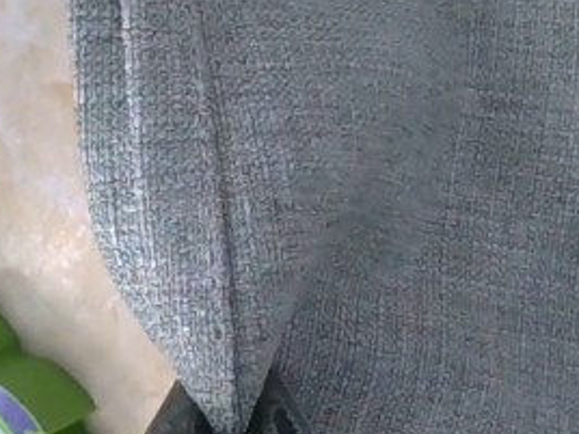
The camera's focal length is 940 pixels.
distance from camera to the point at (24, 115) (cm)	23
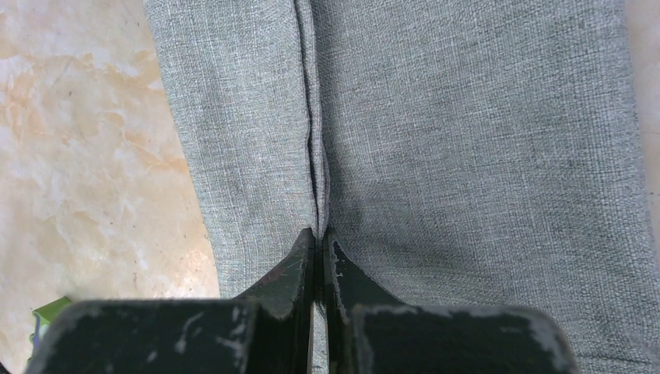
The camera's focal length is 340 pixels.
distance from camera to the point at (517, 287) (cm)	12
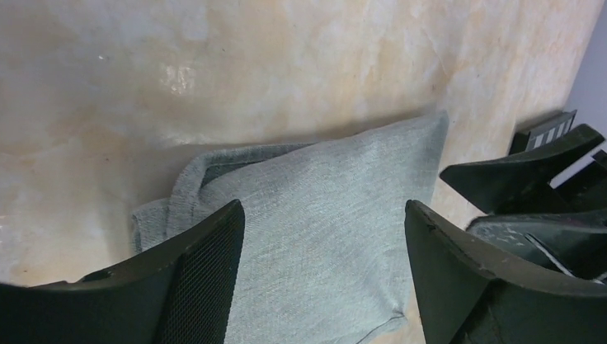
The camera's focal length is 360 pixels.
distance from camera to the point at (481, 259) (cm)	8
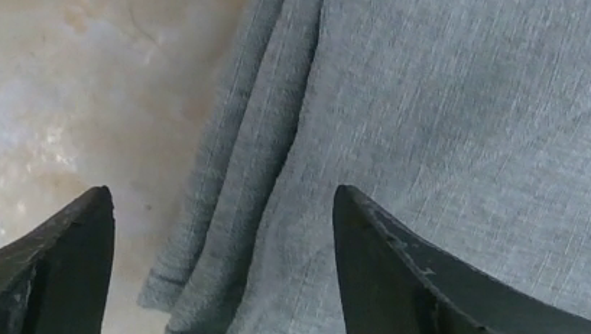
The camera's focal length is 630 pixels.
distance from camera to the point at (402, 191) (cm)	19
